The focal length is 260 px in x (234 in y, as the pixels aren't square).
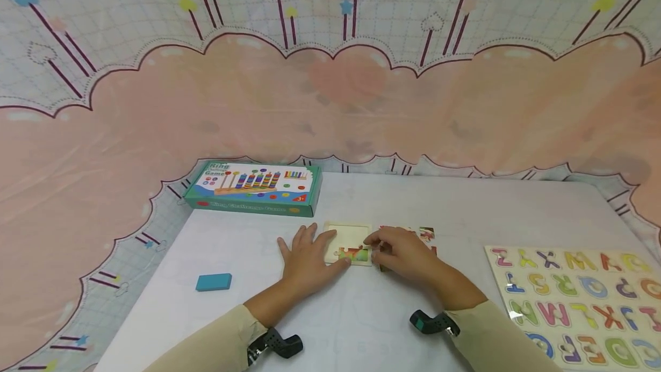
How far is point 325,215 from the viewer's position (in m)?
0.61

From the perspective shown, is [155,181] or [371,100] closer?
[371,100]

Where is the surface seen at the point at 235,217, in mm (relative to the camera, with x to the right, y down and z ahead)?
(-236, 85, 642)

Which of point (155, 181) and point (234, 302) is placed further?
point (155, 181)

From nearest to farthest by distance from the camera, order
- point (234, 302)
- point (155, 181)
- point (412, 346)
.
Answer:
point (412, 346) < point (234, 302) < point (155, 181)

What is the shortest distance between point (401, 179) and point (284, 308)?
0.45m

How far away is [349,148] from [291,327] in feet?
1.42

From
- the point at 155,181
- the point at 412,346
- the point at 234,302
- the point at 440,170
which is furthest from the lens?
the point at 440,170

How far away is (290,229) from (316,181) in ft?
0.48

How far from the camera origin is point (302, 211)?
59.9 cm

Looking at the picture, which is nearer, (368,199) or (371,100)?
(371,100)

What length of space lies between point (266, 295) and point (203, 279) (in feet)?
0.55

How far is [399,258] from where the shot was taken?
1.453ft

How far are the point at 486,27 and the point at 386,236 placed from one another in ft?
1.36

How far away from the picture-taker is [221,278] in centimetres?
50.6

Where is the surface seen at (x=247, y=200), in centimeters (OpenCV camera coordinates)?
(-19.2, 3.8, 60.1)

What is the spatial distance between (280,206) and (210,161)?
267 mm

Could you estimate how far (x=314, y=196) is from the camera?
0.62 meters

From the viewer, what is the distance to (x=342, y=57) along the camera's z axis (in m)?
0.45

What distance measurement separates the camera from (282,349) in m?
0.39

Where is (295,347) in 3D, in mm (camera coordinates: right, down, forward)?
(-54, 277, 400)

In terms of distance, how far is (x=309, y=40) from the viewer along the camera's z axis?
1.435ft

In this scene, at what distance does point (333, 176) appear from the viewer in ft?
2.31
